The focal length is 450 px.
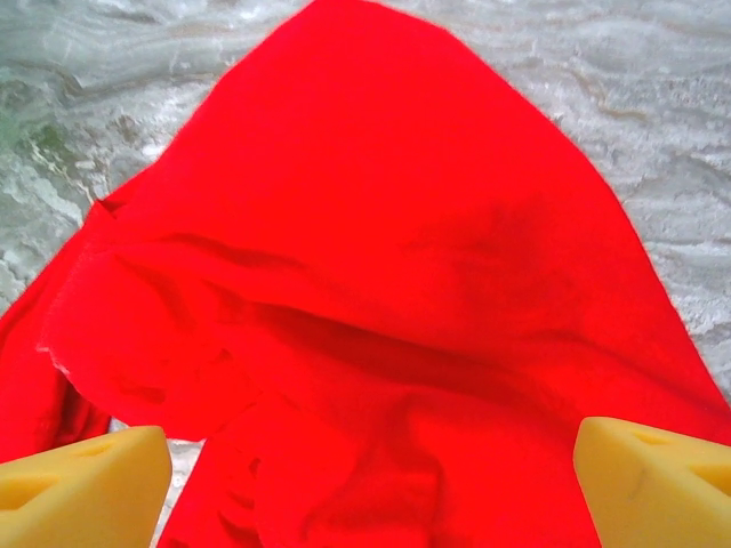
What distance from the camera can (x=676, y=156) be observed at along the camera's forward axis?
0.936 ft

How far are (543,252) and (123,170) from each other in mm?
301

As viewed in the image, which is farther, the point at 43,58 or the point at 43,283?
the point at 43,58

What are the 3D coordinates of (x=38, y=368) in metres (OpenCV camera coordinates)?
(-0.190, 0.054, 0.255)

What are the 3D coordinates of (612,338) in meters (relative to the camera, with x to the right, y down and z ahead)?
(0.130, 0.034, 0.235)

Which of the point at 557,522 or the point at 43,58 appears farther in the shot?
the point at 43,58

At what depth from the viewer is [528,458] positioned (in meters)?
0.22

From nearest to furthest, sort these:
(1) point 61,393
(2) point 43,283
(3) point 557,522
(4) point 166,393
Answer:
1. (3) point 557,522
2. (4) point 166,393
3. (1) point 61,393
4. (2) point 43,283

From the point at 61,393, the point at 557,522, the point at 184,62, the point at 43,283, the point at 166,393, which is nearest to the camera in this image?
the point at 557,522

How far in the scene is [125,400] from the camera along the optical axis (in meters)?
0.23

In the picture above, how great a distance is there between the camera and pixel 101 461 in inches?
2.94

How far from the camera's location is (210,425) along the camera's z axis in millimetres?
236

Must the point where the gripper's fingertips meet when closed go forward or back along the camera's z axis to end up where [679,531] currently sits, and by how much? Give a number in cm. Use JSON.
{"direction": "back", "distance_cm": 2.8}

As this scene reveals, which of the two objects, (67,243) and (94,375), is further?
(67,243)

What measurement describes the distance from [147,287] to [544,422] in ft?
0.70

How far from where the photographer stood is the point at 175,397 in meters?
0.23

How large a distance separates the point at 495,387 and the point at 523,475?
43 mm

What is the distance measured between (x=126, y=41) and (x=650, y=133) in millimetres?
426

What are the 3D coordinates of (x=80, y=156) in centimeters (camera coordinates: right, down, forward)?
(-22.3, -9.1, 34.3)

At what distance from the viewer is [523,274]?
0.807 feet

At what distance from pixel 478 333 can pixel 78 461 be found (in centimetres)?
19.4

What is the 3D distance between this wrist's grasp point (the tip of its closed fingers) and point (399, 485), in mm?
142

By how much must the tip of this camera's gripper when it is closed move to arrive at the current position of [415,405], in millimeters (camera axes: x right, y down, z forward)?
(23, 31, 133)

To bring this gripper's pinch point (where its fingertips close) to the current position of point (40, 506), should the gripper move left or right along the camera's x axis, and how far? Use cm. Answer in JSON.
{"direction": "left", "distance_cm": 4.7}

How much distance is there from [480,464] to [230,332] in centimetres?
14.1

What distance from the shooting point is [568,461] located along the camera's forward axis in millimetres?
215

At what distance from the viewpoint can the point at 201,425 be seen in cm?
23.5
